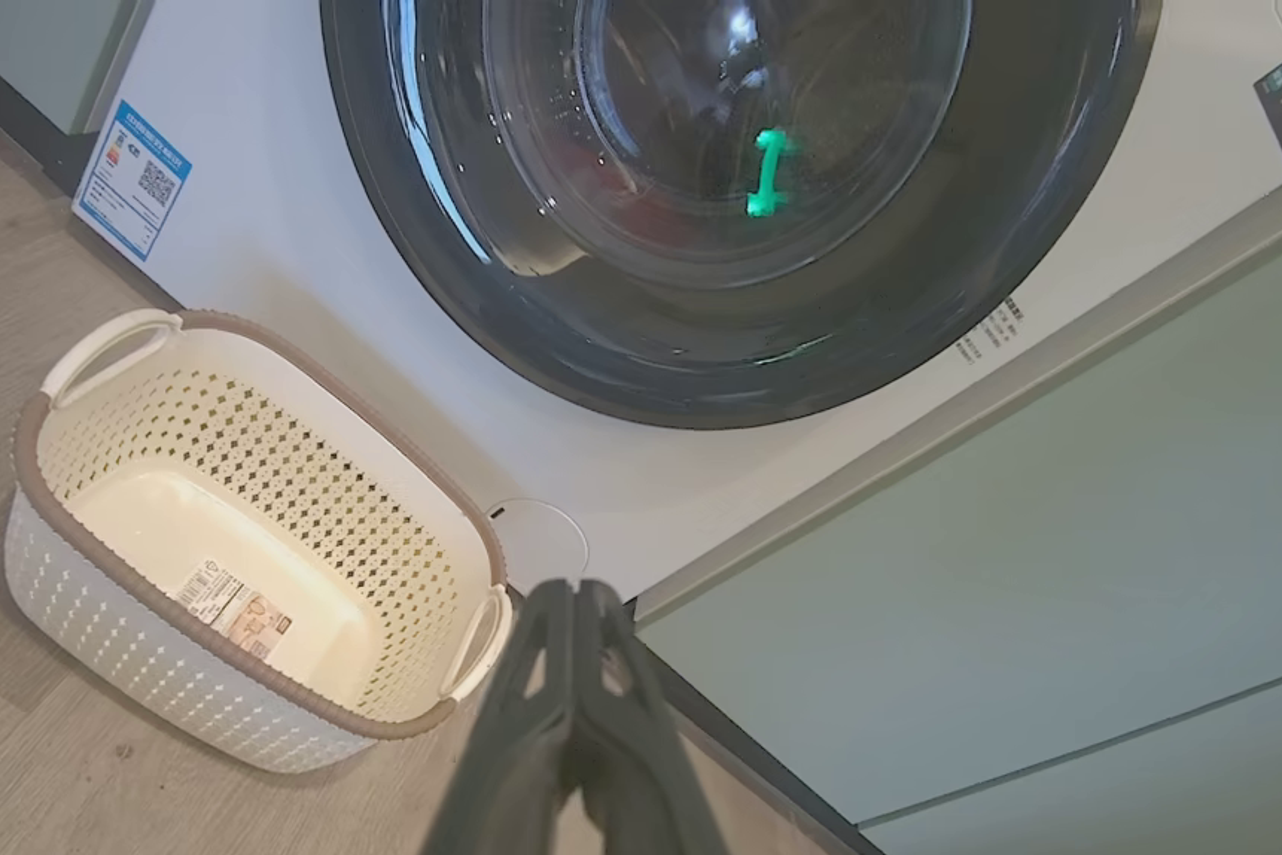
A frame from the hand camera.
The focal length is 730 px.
the blue label sticker @ (131, 188) real width ... 73mm
the cream basket @ (224, 493) to the washing machine @ (661, 236) dist ... 398mm
the washing machine depth ... 521mm
